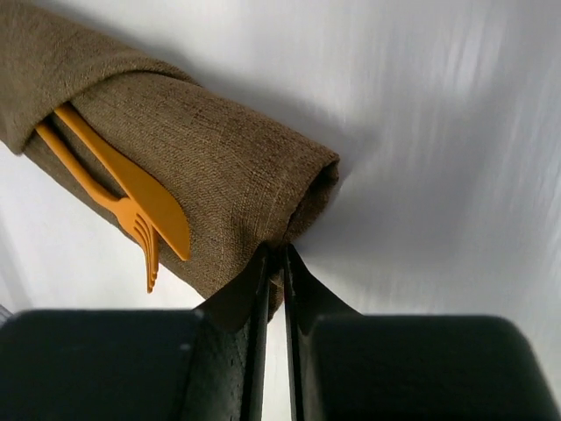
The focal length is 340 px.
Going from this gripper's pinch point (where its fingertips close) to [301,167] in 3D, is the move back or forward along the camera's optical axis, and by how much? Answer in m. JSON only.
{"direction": "back", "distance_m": 0.036}

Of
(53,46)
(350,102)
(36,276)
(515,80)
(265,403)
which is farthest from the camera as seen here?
(36,276)

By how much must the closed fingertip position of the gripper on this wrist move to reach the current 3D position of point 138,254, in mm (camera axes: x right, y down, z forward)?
(-92, 12, 77)

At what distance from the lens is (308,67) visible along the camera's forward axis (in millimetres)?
113

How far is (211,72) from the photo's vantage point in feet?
0.44

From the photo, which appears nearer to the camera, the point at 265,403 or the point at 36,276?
the point at 265,403

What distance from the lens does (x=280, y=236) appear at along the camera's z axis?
0.12 metres

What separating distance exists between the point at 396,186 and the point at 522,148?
35 mm

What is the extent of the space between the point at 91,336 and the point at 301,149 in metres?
0.09

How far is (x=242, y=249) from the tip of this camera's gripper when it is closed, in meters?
0.02

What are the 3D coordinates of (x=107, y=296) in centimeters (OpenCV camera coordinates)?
(-14.5, 7.2, 28.4)

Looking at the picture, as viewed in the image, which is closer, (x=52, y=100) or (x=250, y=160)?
(x=250, y=160)

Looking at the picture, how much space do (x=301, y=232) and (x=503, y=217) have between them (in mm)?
66

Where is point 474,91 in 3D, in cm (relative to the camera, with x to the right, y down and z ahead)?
(5.1, -3.1, 9.0)

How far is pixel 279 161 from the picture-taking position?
0.382 feet

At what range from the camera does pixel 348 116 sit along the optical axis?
112 mm

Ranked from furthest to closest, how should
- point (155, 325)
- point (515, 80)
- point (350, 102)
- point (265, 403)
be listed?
1. point (265, 403)
2. point (350, 102)
3. point (515, 80)
4. point (155, 325)

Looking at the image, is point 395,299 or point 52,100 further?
point 52,100

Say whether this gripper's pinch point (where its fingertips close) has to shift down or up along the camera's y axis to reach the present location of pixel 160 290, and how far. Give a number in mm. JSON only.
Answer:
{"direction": "down", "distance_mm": 36}

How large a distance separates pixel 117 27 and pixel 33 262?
31.1cm

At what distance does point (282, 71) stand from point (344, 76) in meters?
0.02

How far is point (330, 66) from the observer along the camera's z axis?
10.8cm

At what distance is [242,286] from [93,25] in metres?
0.15

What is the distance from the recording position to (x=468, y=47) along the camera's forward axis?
0.09m

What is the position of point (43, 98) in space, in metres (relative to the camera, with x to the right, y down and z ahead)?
(-0.112, -0.053, 0.160)

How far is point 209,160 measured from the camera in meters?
0.13

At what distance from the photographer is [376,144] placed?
11.0 cm
